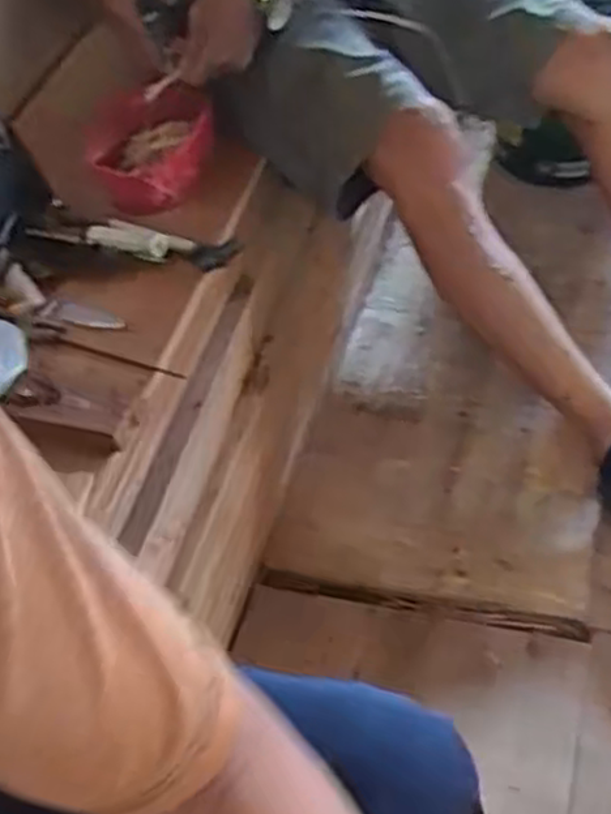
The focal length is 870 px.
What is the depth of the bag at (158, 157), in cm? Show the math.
Edges: (150, 85), (150, 216)
Actual span ≈ 15.3 cm
Span in the image = 216 - 85 = 131 px
Depth = focal length × actual span / span in the image = 870 × 15.3 / 131 = 101.6 cm
